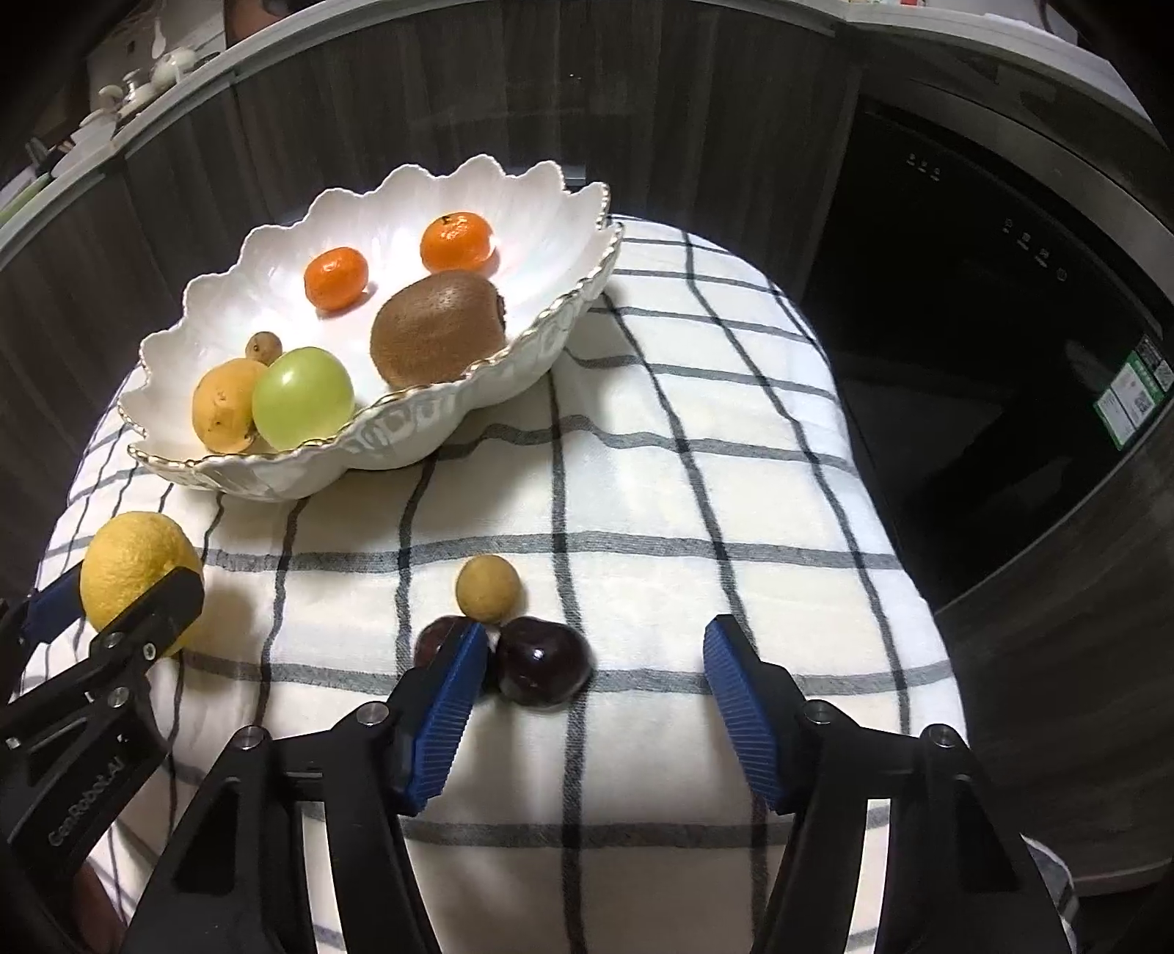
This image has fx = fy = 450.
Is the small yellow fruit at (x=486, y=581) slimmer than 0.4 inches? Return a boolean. false
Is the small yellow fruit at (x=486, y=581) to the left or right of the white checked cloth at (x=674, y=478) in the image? left
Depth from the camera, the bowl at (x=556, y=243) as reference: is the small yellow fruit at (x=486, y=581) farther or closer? closer
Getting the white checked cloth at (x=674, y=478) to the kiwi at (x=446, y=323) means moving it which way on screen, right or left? left
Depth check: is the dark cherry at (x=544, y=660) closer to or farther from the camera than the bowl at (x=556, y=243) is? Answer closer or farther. closer
